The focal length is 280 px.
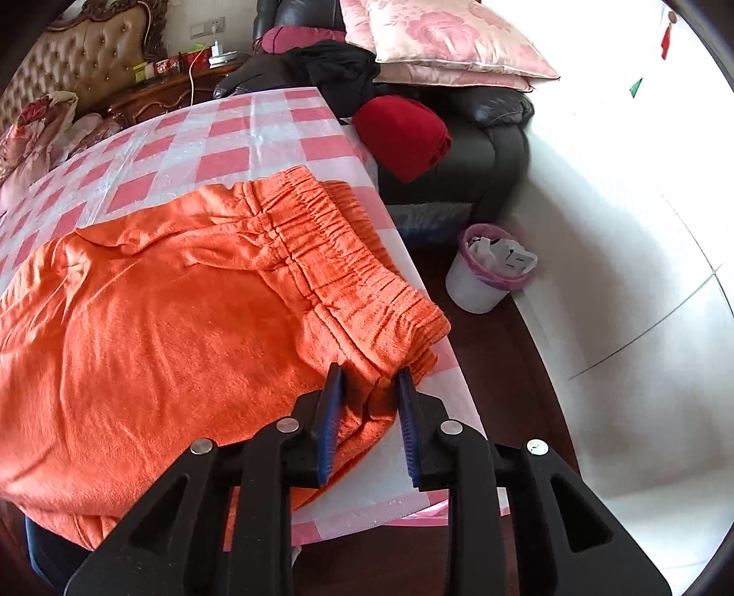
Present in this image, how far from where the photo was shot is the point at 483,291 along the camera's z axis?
812mm

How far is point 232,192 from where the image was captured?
174mm

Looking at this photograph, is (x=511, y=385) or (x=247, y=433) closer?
(x=247, y=433)

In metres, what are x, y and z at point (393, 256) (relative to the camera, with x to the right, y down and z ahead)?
(0.017, -0.034, 0.195)

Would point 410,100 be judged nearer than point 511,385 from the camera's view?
Yes

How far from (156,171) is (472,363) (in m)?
0.89

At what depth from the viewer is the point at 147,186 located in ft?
0.70

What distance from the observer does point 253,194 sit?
16.9 centimetres

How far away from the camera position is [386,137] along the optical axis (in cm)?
52.7

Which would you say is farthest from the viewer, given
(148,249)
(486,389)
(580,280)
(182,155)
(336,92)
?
(486,389)

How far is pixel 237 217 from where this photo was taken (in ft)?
0.54

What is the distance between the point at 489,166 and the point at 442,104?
0.26 m

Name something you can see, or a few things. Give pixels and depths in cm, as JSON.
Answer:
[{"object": "white bin", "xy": [482, 274], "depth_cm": 74.7}, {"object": "red garment", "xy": [404, 133], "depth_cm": 51.8}, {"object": "black armchair", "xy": [496, 146], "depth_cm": 65.8}, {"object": "pink-and-white check cloth", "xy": [229, 133], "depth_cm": 27.6}, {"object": "elastic waistband", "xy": [348, 261], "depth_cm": 14.6}]

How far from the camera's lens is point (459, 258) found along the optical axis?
84.3cm

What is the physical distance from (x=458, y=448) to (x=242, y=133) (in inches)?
14.73

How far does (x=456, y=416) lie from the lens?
0.470ft

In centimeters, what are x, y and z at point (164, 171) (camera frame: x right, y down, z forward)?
(-22.7, -14.9, 22.7)

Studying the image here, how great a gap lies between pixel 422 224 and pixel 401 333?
0.77m
